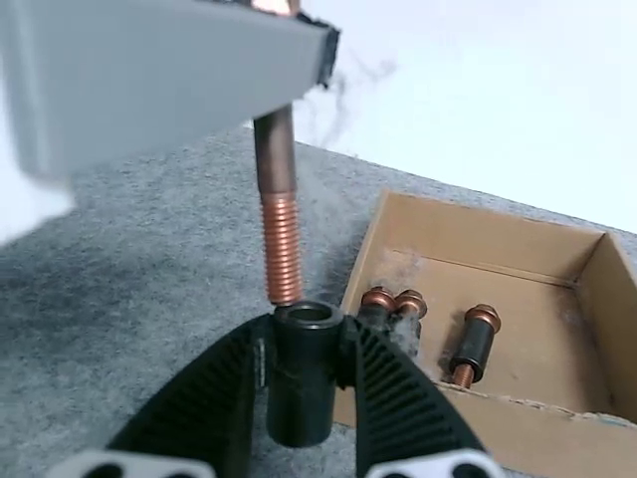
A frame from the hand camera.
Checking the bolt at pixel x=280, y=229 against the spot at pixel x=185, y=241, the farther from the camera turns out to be the spot at pixel x=185, y=241.
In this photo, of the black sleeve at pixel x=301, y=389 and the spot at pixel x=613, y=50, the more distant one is the spot at pixel x=613, y=50.
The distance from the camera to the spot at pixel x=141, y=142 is 2.4 in.
